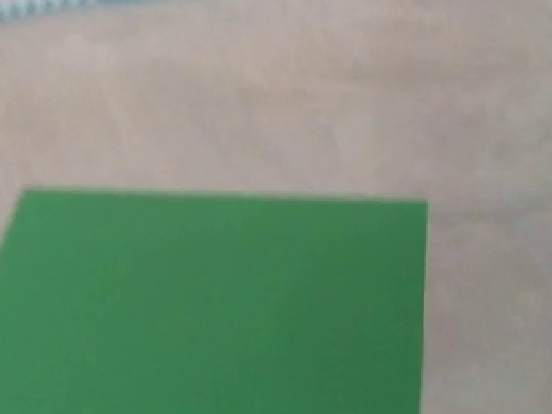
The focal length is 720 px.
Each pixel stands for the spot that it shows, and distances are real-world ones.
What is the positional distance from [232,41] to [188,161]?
8.8 cm

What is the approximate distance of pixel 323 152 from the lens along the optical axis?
341 mm

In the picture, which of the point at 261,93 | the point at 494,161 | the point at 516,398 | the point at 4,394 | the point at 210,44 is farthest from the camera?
the point at 210,44

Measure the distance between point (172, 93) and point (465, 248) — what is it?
6.81 inches

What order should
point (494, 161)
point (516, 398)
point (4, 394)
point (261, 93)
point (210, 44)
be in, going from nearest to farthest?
1. point (516, 398)
2. point (4, 394)
3. point (494, 161)
4. point (261, 93)
5. point (210, 44)

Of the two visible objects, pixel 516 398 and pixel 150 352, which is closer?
pixel 516 398

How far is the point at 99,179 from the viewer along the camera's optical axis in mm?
350

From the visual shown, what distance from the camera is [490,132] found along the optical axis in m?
0.33

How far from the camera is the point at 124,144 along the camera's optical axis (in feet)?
1.19

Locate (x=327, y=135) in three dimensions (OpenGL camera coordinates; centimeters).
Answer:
(2.4, 3.4, -34.7)

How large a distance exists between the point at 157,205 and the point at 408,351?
5.23 inches

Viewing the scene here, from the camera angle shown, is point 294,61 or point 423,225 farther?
point 294,61

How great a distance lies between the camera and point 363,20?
1.290ft

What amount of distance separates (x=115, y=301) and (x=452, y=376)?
5.51 inches

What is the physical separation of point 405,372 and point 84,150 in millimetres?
196

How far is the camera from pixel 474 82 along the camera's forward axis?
0.35m

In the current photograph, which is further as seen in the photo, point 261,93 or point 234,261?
point 261,93

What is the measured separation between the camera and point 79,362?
29.0cm

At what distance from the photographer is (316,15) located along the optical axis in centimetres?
40.1

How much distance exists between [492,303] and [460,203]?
0.161 feet

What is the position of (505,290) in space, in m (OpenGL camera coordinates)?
(0.088, -0.032, -0.285)

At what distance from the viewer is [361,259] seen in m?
0.30

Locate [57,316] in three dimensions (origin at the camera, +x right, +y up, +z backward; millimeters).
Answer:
(-95, -48, -305)
